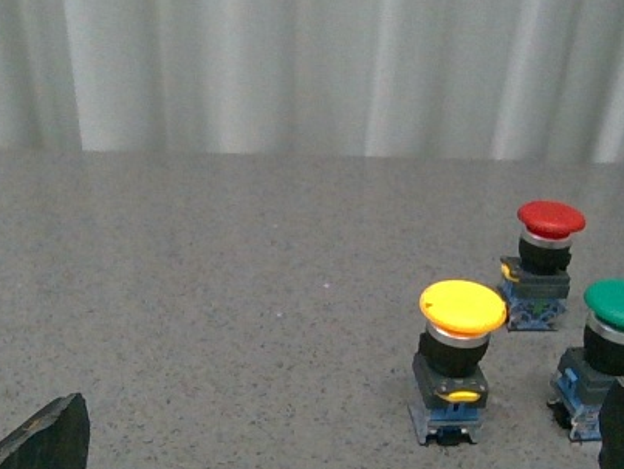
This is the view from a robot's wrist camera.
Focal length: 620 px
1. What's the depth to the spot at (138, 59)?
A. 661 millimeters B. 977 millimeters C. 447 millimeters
A.
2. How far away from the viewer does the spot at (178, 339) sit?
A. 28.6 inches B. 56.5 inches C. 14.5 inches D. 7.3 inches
C.
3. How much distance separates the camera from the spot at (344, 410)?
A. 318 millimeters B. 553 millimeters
A.
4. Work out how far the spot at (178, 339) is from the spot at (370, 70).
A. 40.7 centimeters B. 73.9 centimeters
A.
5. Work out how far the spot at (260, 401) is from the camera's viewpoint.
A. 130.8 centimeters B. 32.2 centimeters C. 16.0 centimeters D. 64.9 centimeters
B.
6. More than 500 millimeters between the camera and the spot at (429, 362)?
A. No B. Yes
A.
